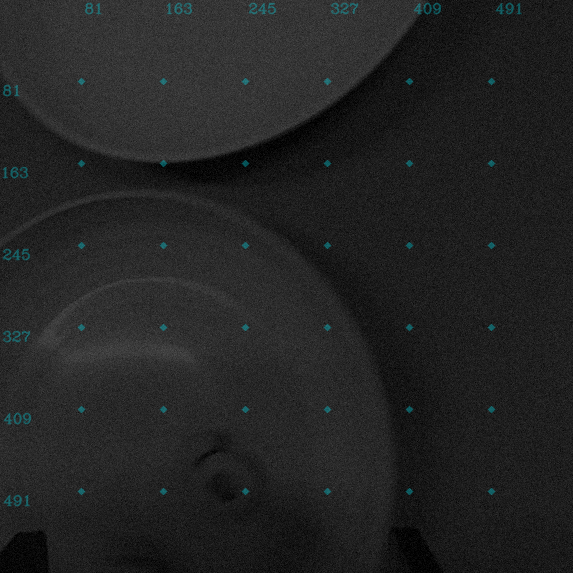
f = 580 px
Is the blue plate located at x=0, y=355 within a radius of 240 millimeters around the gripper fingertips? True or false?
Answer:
True.
